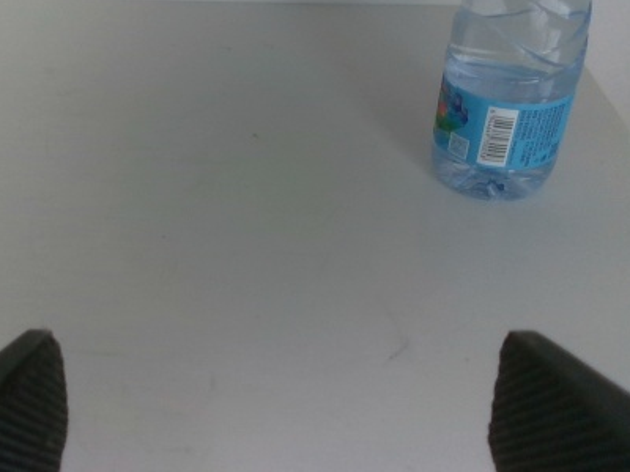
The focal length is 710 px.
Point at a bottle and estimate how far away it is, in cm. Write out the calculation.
Position in the image: (520, 24)
Endpoints: (451, 36), (581, 62)
Apparent size = √((581 - 451)² + (62 - 36)²) = 133 px
True size ≈ 6.0 cm
Distance = focal length × true size / apparent size = 710 × 6.0 / 133 = 32.0 cm
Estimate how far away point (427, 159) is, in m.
0.435
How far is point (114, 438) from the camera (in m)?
0.277
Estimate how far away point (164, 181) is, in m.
0.414
